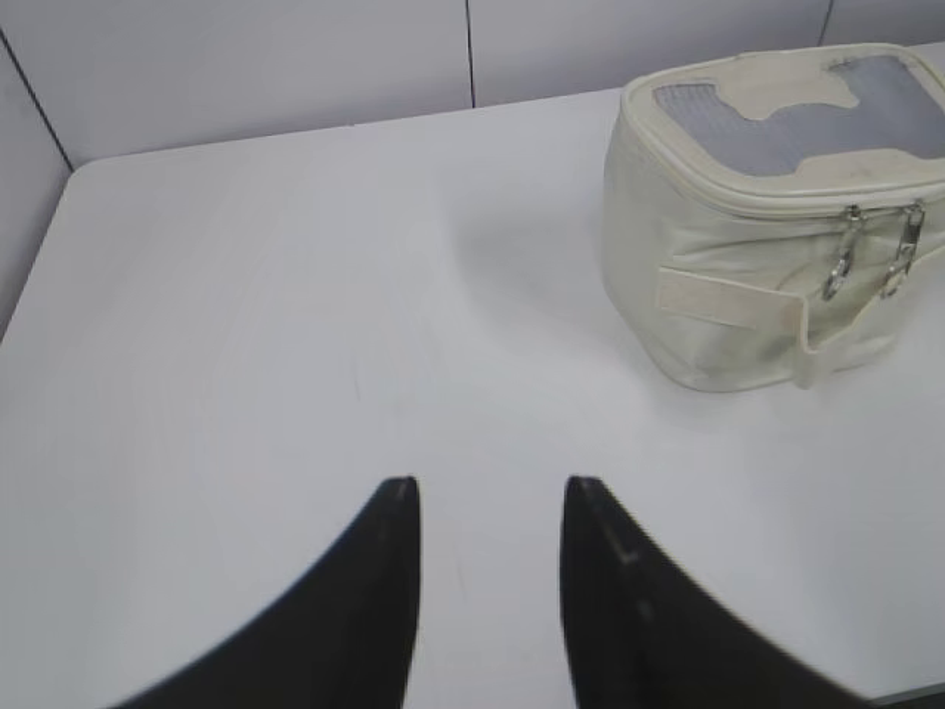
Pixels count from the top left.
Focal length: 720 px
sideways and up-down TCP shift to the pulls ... Right: 187 mm and up: 0 mm.
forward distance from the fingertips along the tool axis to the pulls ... 218 mm.
